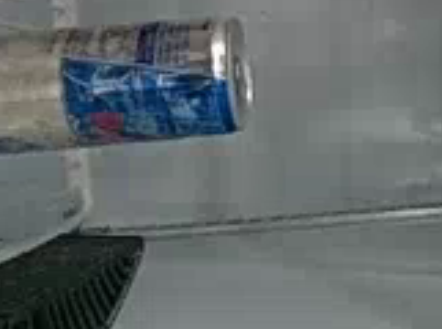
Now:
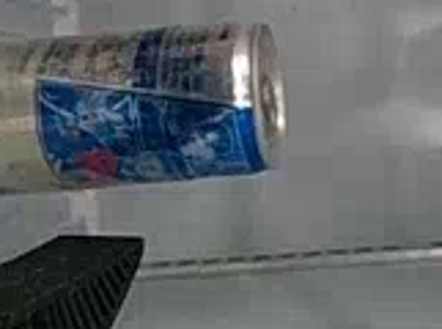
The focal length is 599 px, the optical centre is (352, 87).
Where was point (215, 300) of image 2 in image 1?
[196, 251]
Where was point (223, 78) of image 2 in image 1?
[205, 57]
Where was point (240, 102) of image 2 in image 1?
[217, 76]
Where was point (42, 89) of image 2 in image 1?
[66, 65]
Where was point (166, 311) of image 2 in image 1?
[154, 258]
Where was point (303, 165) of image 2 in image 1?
[271, 145]
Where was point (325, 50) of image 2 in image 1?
[291, 47]
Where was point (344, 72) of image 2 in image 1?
[307, 65]
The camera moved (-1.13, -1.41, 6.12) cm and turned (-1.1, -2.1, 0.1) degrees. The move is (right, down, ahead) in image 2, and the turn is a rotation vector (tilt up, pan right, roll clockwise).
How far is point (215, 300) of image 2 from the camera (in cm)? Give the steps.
Match in image 1: (196, 251)
Lens distortion: small
With the camera's turn undone = (196, 251) rotated by (1.1, 2.1, -0.1) degrees = (220, 238)
Disparity in y = 238 - 300 = -62 px
Pixels from centre = 238 - 87 = 151 px
Depth = (focal length * move down - pixels from centre * move ahead) / disparity = (599 * (-1.41) - 151 * 6.12) / (-62) = (-844.59 - 924.12) / (-62) = -1768.71 / (-62) = 28.5 cm
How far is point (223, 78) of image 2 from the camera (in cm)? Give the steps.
Match in image 1: (205, 57)
Lens distortion: small
With the camera's turn undone = (205, 57) rotated by (1.1, 2.1, -0.1) degrees = (228, 46)
Disparity in y = 46 - 78 = -32 px
Pixels from centre = 46 - 87 = -41 px
Depth = (focal length * move down - pixels from centre * move ahead) / disparity = (599 * (-1.41) - (-41) * 6.12) / (-32) = (-844.59 - (-250.92)) / (-32) = -593.67 / (-32) = 18.6 cm
